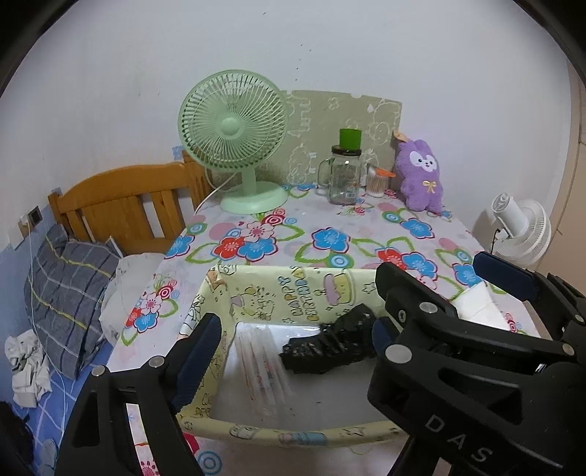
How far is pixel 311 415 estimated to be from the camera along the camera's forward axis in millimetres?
181

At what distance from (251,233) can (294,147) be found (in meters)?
0.311

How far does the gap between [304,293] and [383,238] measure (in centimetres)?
27.0

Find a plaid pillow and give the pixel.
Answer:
[66, 293]

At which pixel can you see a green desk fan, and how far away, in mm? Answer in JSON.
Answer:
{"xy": [234, 139], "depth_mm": 363}

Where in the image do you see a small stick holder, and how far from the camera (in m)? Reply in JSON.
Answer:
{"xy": [377, 182], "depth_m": 0.562}

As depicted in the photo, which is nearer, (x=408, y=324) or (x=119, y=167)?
(x=408, y=324)

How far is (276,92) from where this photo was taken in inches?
13.09

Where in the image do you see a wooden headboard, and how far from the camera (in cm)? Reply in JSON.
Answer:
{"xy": [124, 204], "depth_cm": 64.1}

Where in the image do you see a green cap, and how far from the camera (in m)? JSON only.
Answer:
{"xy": [350, 140], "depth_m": 0.449}

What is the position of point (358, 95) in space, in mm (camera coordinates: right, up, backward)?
(172, 435, -483)

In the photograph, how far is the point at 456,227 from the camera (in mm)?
470

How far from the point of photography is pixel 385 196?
1.942ft

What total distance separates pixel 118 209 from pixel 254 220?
614 mm

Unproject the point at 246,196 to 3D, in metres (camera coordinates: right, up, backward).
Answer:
(-0.120, 0.147, -0.534)

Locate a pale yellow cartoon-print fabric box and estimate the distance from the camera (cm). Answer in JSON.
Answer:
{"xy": [293, 289], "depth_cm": 22.2}

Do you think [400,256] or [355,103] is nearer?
[400,256]

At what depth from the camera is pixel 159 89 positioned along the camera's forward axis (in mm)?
438

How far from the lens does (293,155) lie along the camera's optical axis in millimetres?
601

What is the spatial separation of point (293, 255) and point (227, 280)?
0.593ft

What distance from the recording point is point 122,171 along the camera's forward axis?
1.841ft

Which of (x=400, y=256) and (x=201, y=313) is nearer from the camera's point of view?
(x=201, y=313)

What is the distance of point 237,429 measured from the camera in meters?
0.102
